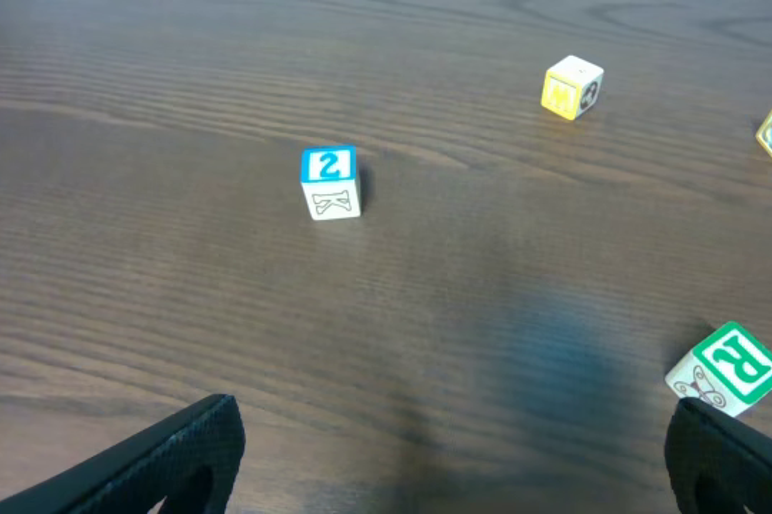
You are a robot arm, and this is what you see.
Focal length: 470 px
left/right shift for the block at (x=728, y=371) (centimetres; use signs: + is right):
11.5
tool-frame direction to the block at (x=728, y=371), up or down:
down
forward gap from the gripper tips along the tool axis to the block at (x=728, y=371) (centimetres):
8.0
